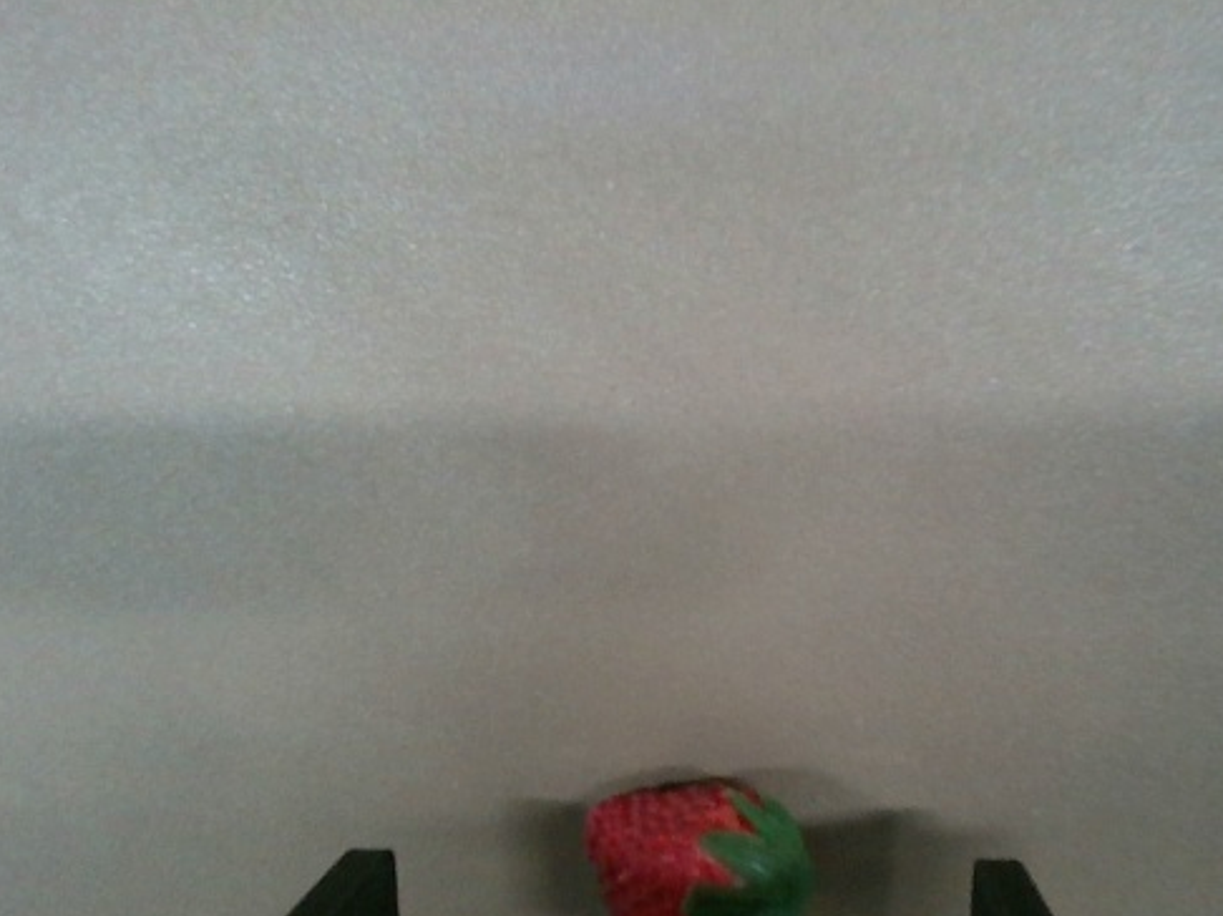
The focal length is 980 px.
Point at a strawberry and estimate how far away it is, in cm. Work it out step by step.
Pixel: (703, 866)
Edge pixels: (610, 911), (803, 847)
Apparent span = √((803 - 610)² + (911 - 847)²) = 203 px
Physical span ≈ 3.3 cm
Depth = focal length × physical span / apparent span = 980 × 3.3 / 203 = 15.9 cm
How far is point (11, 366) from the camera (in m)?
0.155
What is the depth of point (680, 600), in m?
0.159
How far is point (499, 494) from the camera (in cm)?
15.6
